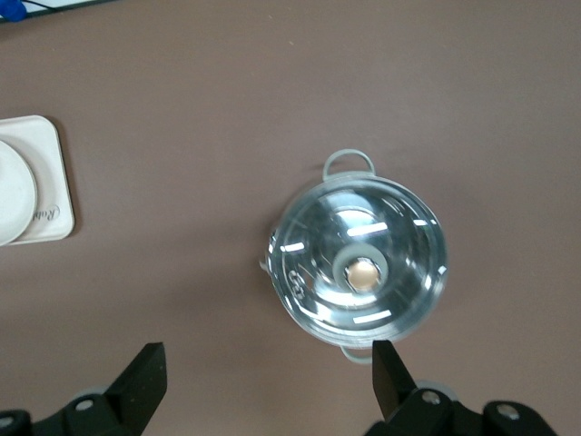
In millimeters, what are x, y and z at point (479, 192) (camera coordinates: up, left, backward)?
(46, -314, -586)

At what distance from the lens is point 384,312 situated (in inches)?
20.59

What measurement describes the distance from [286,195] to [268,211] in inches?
1.64

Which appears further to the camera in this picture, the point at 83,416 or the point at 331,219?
the point at 331,219

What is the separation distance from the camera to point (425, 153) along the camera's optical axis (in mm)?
583

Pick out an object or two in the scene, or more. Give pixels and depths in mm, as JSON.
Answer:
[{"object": "pot", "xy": [349, 304], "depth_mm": 549}, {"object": "plate", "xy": [14, 195], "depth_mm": 636}]

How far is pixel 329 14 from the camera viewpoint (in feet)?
1.842

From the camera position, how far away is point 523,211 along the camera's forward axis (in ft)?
1.922

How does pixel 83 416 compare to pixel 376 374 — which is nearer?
pixel 83 416

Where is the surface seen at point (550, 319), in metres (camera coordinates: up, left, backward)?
(-0.174, -0.450, -0.607)

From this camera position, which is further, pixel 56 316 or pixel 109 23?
pixel 56 316

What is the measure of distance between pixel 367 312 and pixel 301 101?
1.167ft

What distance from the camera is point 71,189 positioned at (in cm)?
63.1

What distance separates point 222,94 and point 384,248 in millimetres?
367

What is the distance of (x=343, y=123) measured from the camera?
0.584 m

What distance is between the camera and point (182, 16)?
1.892ft

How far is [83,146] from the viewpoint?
618 mm

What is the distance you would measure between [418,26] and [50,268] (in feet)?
2.545
